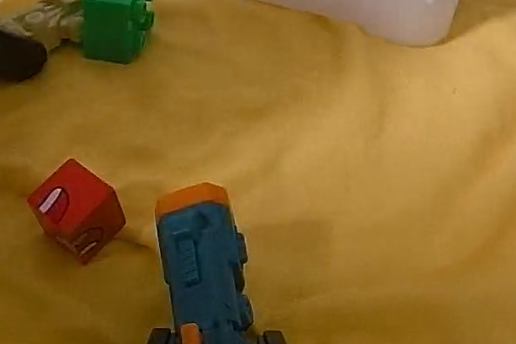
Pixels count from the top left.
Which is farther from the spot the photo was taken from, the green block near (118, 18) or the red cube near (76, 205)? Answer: the green block
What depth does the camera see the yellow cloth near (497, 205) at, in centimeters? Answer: 19.6 centimeters
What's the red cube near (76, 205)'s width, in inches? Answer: 1.0 inches
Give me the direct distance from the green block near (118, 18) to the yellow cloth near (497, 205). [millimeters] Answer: 156 millimeters
